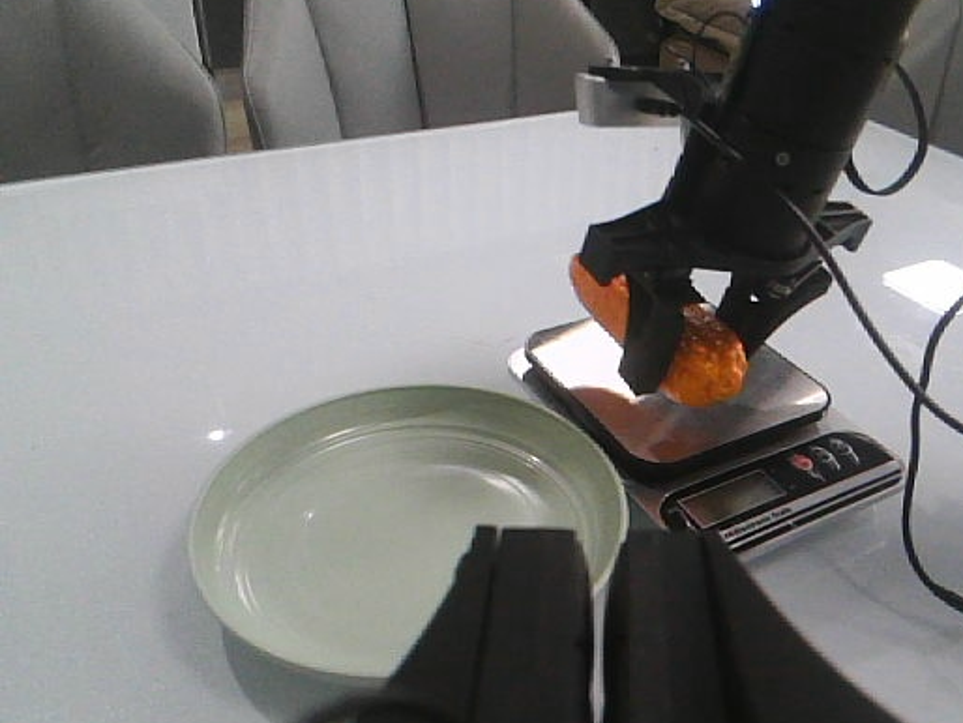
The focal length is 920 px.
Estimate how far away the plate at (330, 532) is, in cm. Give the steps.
True size ≈ 19.2 cm
Opposite edges: (208, 601), (588, 441)
Apparent size = √((588 - 208)² + (601 - 441)²) = 412 px
Depth = focal length × true size / apparent size = 920 × 19.2 / 412 = 42.9 cm
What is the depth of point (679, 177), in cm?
40.4
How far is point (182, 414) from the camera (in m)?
0.53
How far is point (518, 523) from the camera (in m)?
0.46
